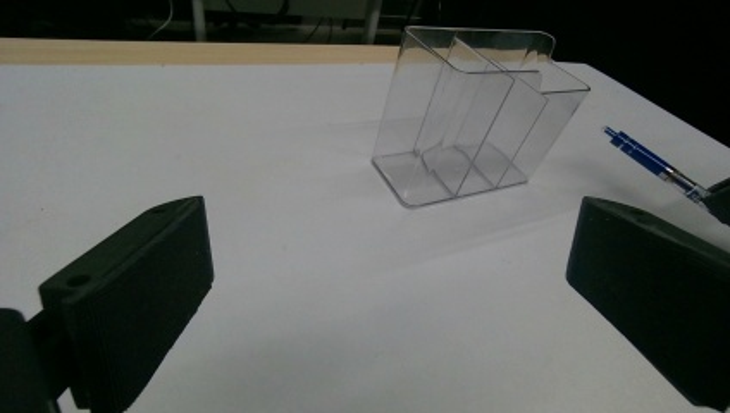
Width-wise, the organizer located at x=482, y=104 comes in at 13.3 cm.
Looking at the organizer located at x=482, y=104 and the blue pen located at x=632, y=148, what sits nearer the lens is the organizer.
